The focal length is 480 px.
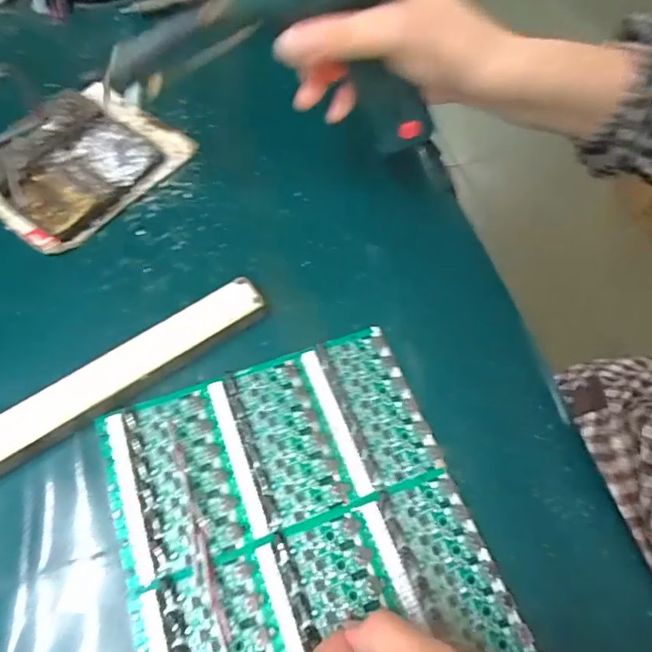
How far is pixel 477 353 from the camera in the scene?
334 millimetres

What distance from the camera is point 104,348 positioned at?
0.314 m

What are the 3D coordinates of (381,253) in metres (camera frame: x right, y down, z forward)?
(0.042, -0.054, 0.369)

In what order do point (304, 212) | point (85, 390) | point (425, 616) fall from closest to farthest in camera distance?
point (425, 616) → point (85, 390) → point (304, 212)

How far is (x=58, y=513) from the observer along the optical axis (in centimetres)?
26.5

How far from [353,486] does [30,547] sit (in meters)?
0.183

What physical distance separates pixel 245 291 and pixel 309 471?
12.5cm

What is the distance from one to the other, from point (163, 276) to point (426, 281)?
190mm

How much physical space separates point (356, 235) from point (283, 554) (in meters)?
0.231

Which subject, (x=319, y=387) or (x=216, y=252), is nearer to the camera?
(x=319, y=387)

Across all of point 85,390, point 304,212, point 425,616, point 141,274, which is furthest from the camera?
point 304,212

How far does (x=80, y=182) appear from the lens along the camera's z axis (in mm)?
372

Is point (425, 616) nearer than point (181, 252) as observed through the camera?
Yes

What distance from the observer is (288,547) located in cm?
26.4

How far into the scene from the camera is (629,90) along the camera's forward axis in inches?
11.89

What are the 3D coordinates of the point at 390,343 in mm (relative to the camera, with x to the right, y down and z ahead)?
(44, 12, 332)

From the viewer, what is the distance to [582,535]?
27.7 cm

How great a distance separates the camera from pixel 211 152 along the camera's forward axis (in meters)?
0.406

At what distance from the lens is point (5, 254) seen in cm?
34.4

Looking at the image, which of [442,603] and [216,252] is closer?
[442,603]

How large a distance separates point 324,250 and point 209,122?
164mm

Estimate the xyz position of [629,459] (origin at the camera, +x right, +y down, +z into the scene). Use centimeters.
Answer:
(19.5, 8.6, 31.5)

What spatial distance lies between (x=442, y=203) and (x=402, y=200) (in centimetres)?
3.3
